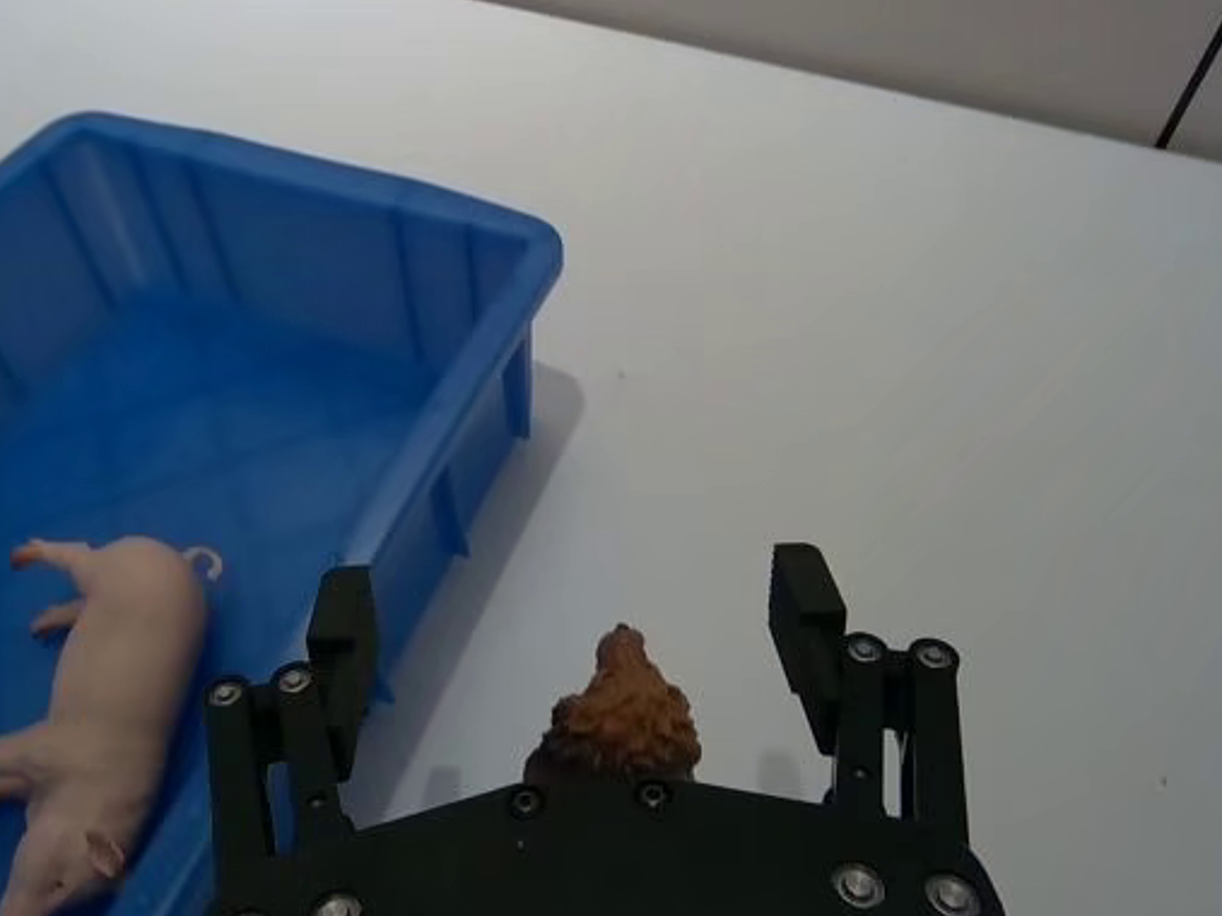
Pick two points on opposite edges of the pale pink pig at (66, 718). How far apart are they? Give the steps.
Actual span ≈ 7.7 cm
Opposite edges: (12, 863), (135, 538)
Span in the image = √((135 − 12)² + (863 − 538)²) = 347 px
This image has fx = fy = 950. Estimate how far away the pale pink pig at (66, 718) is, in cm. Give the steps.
Distance = focal length × actual span ÷ span in the image = 950 × 7.7 ÷ 347 = 21.1 cm
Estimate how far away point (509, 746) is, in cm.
24.1
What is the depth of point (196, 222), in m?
0.316
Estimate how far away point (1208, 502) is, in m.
0.286
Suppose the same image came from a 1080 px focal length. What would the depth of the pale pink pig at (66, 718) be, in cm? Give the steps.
Distance = focal length × actual span ÷ span in the image = 1080 × 7.7 ÷ 347 = 24.0 cm
